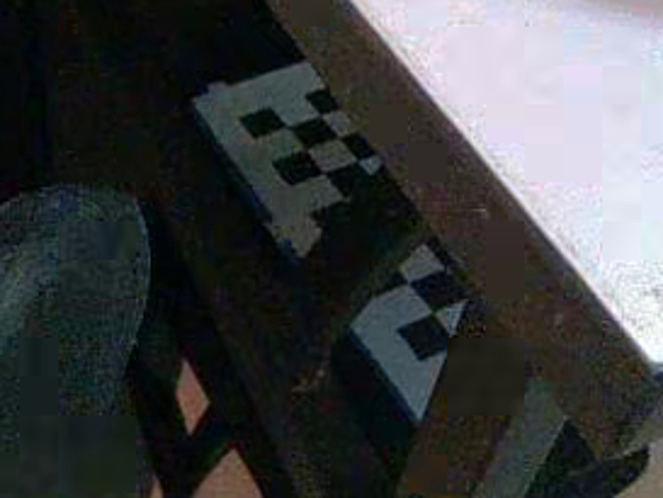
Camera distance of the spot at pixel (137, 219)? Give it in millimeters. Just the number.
100
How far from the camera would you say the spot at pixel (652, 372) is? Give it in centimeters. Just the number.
10.2
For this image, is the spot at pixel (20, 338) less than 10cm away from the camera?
yes
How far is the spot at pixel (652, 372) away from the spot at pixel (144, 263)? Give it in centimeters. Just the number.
5.3
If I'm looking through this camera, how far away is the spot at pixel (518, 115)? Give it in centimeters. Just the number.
12.6
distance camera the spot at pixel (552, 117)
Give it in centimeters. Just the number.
12.7
